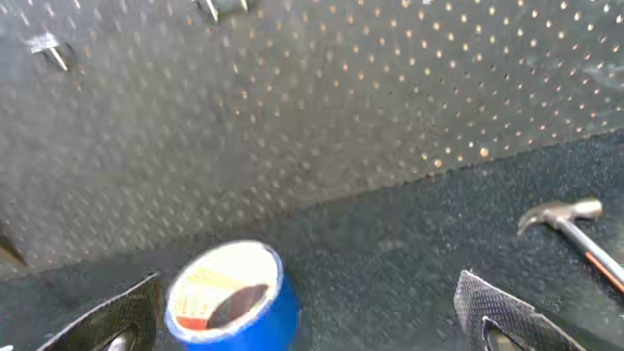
Rejecting the object shown lower in the frame, which of the blue tape roll at x=263, y=332 or the hammer at x=558, y=214 would be chosen?
=> the hammer
If the photo were flipped horizontally, which side would the perforated pegboard at x=209, y=125 be on, right or left?
=> right
